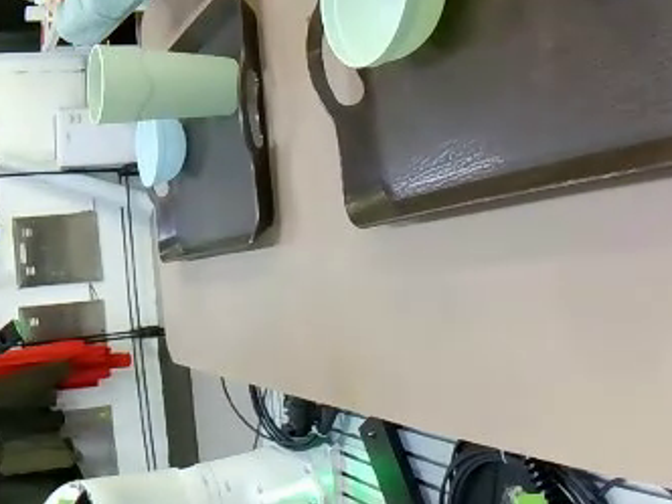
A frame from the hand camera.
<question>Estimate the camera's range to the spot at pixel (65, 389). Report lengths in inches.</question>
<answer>157.8 in</answer>
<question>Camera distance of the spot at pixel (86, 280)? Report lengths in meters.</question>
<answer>4.264 m</answer>
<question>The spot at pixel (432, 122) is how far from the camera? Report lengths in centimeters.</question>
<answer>50.2 cm</answer>
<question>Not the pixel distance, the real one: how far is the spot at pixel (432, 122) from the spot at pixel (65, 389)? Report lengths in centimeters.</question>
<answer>396.7 cm</answer>
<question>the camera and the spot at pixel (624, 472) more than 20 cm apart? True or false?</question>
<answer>true</answer>
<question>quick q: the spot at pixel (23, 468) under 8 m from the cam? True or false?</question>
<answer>true</answer>
